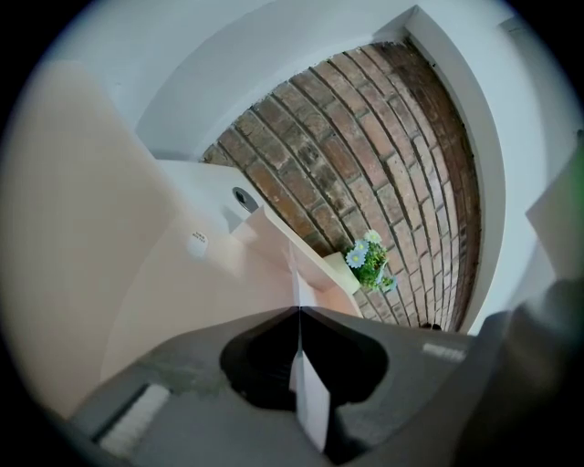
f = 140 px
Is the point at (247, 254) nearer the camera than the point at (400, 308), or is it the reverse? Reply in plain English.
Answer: The nearer to the camera, of the point at (247, 254) and the point at (400, 308), is the point at (247, 254).
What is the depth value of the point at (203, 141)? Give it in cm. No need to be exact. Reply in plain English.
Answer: The photo places the point at (203, 141) at a depth of 26 cm.
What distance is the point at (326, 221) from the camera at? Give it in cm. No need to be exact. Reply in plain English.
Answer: The point at (326, 221) lies at roughly 35 cm from the camera.
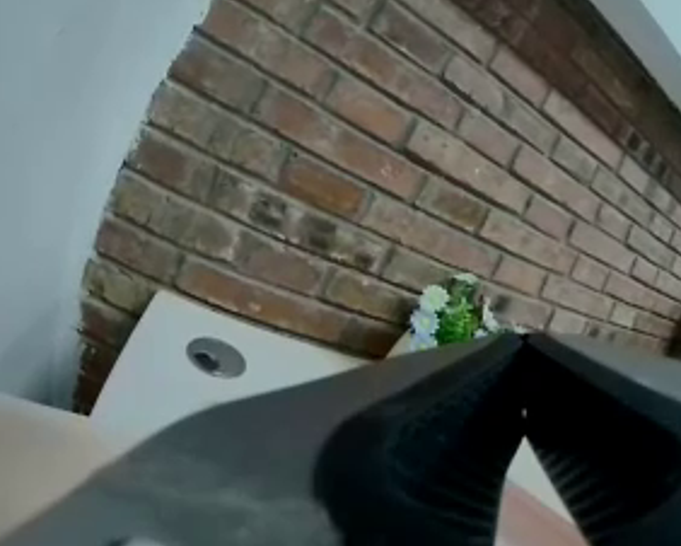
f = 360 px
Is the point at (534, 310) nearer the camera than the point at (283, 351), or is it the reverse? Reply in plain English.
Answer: The nearer to the camera, of the point at (534, 310) and the point at (283, 351), is the point at (283, 351).
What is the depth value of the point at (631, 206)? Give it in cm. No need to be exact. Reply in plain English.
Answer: The photo places the point at (631, 206) at a depth of 58 cm.
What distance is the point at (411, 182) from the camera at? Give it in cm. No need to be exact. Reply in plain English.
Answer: The point at (411, 182) lies at roughly 49 cm from the camera.
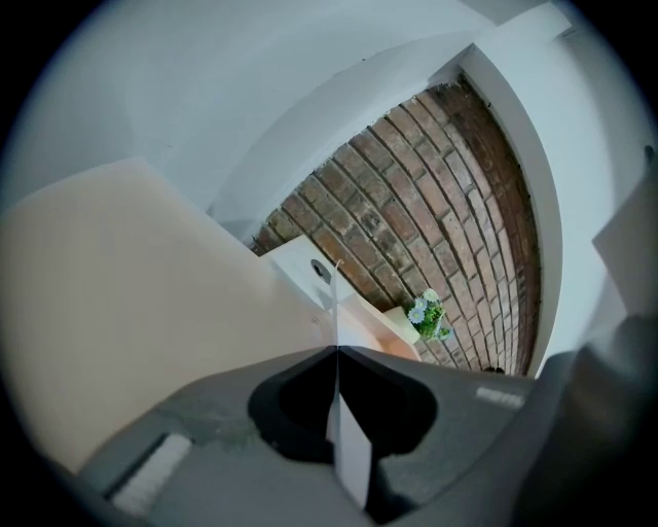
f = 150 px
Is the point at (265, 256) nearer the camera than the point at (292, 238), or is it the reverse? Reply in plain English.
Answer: The nearer to the camera, of the point at (265, 256) and the point at (292, 238), is the point at (265, 256).
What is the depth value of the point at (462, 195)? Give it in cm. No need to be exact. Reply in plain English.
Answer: The photo places the point at (462, 195) at a depth of 33 cm.
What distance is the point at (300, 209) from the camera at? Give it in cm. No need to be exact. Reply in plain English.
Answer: The point at (300, 209) lies at roughly 37 cm from the camera.
